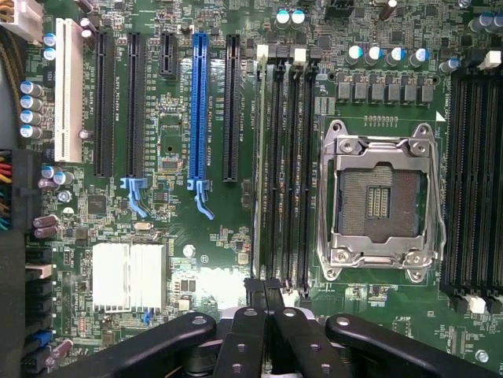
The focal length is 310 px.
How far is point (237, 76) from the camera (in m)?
0.196
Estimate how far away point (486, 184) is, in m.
0.198
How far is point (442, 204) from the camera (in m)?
0.199
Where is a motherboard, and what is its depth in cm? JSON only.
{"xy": [225, 142], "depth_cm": 19.5}
